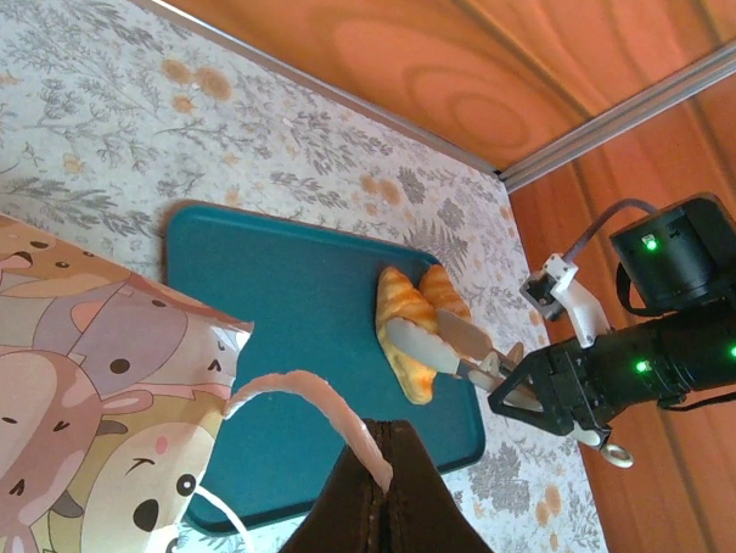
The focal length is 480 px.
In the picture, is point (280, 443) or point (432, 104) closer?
point (280, 443)

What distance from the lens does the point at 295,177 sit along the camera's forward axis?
53.8 centimetres

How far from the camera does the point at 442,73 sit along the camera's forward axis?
0.702 meters

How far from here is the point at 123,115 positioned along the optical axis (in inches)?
16.48

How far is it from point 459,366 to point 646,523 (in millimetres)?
514

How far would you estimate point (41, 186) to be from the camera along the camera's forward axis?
13.84 inches

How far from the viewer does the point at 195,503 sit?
0.341m

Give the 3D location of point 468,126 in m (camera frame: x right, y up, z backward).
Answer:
(0.177, 0.263, -0.830)

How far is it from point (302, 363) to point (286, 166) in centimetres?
22.5

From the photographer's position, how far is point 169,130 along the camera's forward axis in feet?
1.460

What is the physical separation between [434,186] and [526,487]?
448 mm

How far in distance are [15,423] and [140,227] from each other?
283 mm

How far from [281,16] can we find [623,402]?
54.6cm

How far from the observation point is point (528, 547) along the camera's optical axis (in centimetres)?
58.3

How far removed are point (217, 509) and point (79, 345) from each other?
24.6 centimetres

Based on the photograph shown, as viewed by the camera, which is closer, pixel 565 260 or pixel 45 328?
pixel 45 328

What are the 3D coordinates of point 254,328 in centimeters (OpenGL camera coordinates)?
(-10.2, -4.6, -42.8)

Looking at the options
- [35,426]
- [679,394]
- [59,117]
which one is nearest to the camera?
[35,426]

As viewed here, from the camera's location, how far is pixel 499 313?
0.736 metres

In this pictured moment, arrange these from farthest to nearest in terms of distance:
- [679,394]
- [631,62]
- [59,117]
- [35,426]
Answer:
1. [631,62]
2. [59,117]
3. [679,394]
4. [35,426]

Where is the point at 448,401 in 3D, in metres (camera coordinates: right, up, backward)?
(0.097, -0.150, -0.571)

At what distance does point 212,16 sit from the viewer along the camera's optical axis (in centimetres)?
54.3
